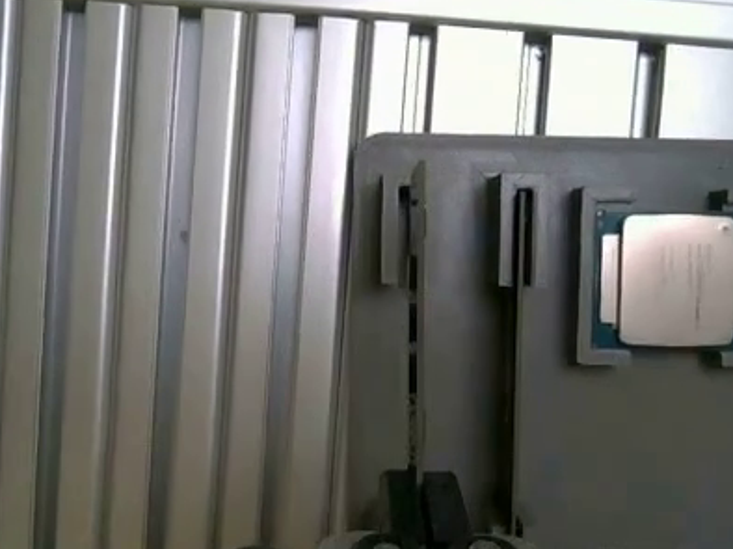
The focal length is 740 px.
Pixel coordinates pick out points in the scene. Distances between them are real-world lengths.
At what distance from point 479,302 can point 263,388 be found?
0.265 feet

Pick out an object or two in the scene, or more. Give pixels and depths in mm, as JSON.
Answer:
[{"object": "ribbed aluminium table", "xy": [136, 311], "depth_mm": 256}, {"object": "thin ram strip", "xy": [413, 356], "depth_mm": 250}, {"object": "square silver processor", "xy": [679, 278], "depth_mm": 238}, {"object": "grey plastic holder tray", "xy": [657, 441], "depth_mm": 251}]

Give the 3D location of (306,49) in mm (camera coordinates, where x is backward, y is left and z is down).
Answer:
(-257, 21, -79)

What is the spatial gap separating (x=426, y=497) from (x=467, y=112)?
15.5 centimetres

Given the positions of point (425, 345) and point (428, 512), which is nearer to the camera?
point (428, 512)

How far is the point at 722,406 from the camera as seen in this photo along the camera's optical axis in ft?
0.824

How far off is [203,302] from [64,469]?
0.254 feet

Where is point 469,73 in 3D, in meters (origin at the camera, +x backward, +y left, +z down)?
(-0.255, -0.036, -0.070)

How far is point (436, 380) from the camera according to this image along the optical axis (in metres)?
0.250

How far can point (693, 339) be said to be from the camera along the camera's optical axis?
23.9cm

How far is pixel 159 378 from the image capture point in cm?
25.7

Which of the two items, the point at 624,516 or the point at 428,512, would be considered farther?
the point at 624,516

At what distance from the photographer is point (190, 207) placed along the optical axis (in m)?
0.256

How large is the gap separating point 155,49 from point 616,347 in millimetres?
187

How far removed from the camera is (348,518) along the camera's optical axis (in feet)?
0.837

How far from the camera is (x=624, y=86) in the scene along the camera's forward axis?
25.6 cm

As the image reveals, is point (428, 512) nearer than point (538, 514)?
Yes

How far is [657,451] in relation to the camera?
0.251 metres
